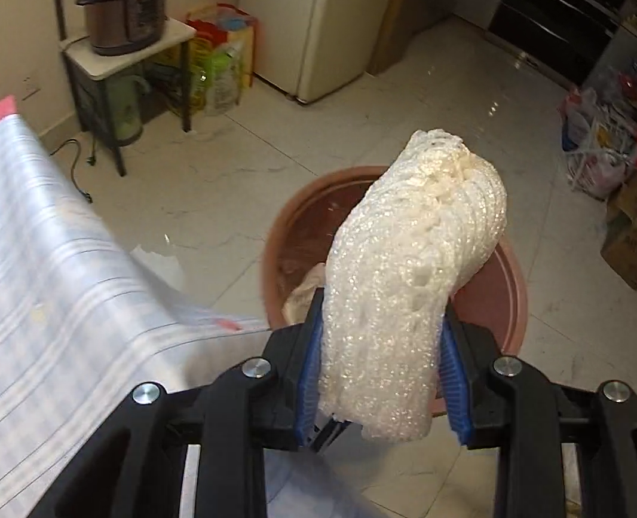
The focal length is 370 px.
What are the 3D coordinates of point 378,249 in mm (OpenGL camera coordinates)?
(17, 3, -101)

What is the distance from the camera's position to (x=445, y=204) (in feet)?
0.387

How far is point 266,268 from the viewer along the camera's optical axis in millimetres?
307

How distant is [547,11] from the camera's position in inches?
74.14

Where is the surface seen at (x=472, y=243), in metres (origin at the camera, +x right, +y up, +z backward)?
(0.052, 0.005, -0.119)

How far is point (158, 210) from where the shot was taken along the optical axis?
1123mm

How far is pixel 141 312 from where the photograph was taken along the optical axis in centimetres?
20.7

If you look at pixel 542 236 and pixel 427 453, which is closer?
pixel 427 453

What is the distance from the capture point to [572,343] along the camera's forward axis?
1081mm

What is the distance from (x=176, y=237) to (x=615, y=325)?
1.670 meters

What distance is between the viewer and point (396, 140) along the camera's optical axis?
1469mm

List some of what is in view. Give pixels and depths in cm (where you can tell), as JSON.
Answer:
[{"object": "white foam net sleeve", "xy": [410, 268]}, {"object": "striped cloth", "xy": [9, 279]}, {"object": "brown plastic trash bin", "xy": [505, 297], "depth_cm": 34.9}]

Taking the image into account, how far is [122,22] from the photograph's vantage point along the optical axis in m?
0.761

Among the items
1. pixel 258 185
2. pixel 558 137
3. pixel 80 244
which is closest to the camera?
pixel 80 244

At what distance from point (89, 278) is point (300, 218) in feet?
0.649

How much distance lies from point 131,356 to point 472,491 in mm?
988

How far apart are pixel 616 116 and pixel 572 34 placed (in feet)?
2.939

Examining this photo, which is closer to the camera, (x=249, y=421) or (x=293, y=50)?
(x=249, y=421)
